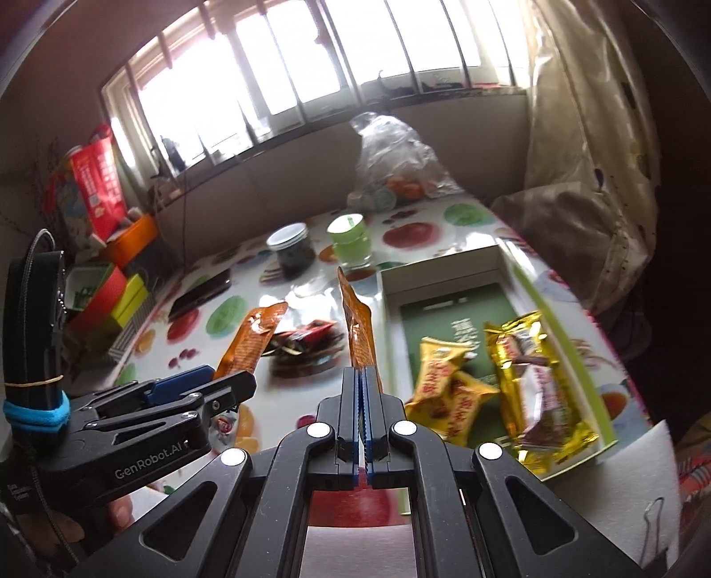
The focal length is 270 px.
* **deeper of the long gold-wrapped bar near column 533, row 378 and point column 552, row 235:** Point column 552, row 235.
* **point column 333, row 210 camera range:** 63.1 centimetres.
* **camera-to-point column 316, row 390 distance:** 25.4 centimetres.
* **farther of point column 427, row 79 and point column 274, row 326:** Point column 427, row 79.
